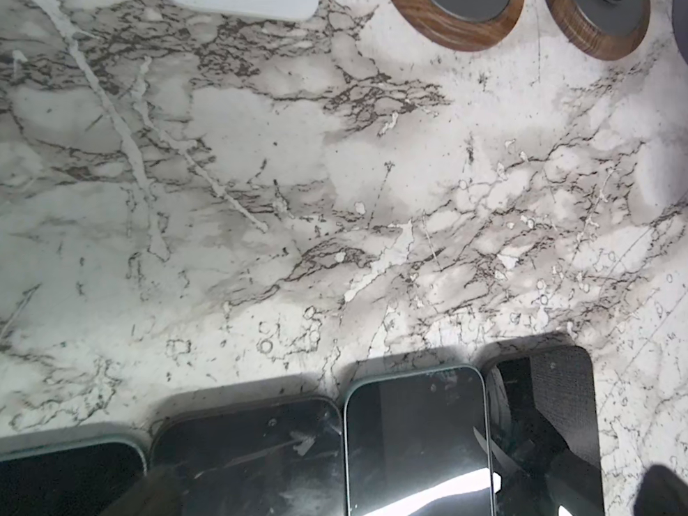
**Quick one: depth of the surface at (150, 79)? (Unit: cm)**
The surface at (150, 79) sits about 19.7 centimetres away.

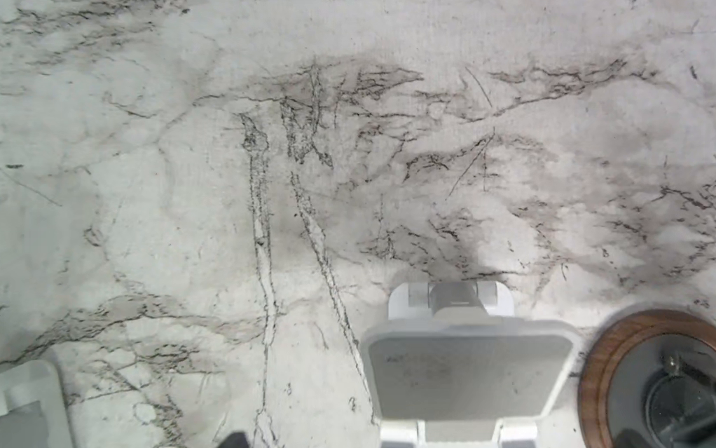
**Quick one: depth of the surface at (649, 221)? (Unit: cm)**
The surface at (649, 221) sits about 24.2 centimetres away.

